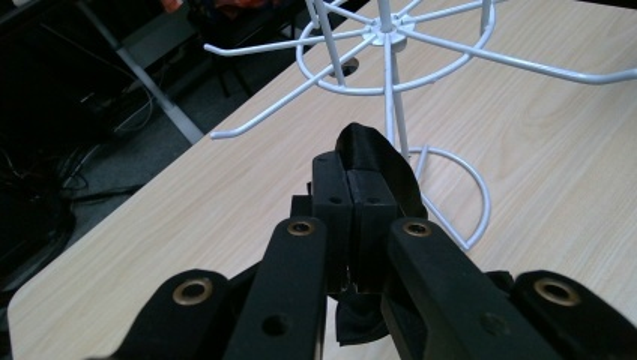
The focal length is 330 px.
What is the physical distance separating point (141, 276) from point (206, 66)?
1593 millimetres

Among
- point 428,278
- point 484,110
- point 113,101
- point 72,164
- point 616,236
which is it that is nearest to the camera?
point 428,278

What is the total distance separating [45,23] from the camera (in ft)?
4.382

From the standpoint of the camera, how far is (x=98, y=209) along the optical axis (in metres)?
1.368

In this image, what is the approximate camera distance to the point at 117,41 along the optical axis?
132.7cm

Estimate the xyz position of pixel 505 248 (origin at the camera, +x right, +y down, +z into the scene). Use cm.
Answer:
(16.5, 6.0, 28.2)

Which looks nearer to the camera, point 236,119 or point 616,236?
point 616,236

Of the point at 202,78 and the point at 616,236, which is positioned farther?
the point at 202,78

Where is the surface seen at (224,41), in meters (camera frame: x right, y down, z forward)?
(-0.301, -0.451, 1.056)

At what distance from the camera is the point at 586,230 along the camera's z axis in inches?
10.73

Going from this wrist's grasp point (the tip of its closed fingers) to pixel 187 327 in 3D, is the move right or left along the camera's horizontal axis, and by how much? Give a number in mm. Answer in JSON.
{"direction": "left", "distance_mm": 32}

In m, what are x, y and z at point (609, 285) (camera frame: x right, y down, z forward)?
(0.223, 0.081, 0.247)

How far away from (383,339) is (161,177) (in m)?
0.360

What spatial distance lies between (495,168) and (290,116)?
264 mm

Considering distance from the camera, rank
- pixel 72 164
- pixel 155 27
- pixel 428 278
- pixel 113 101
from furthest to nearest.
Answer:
pixel 113 101 → pixel 72 164 → pixel 155 27 → pixel 428 278

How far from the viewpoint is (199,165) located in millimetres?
449

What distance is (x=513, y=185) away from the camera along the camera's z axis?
0.312 metres

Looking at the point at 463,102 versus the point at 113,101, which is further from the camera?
the point at 113,101

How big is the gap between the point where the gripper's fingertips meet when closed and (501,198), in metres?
0.255

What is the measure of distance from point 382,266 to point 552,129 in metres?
0.343

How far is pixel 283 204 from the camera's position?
1.225ft

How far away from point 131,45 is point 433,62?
1369mm

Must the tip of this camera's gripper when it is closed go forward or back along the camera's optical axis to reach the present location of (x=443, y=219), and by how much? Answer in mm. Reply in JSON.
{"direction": "forward", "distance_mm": 184}

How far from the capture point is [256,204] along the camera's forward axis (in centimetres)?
38.4

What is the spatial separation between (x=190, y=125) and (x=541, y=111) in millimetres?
1414

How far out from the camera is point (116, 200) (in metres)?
1.365

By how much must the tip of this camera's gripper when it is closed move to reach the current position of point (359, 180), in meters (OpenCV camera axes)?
(0.002, -0.006, -0.015)
